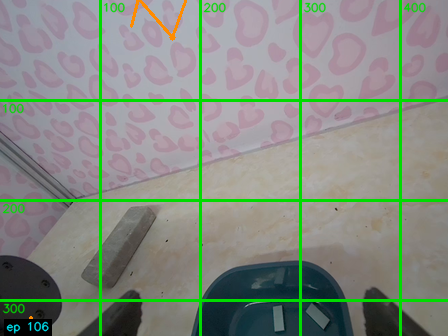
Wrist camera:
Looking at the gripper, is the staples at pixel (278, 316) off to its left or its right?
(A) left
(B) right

(B)

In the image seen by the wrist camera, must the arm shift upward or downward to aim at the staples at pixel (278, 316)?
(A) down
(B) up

(A)

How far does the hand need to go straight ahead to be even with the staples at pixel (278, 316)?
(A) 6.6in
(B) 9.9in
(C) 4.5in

(C)

